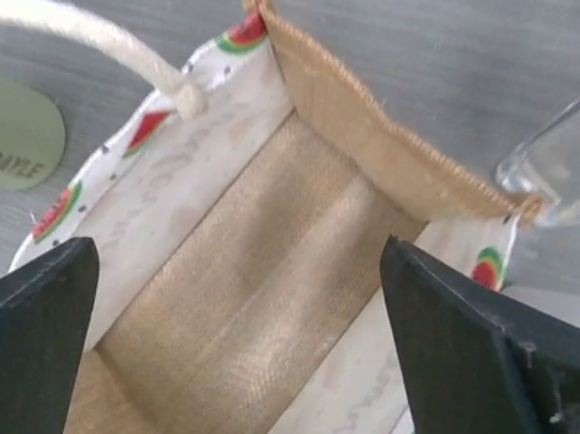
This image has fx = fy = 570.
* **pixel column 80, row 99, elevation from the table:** 0.0 cm
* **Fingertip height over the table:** 20.7 cm
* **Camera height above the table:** 35.4 cm
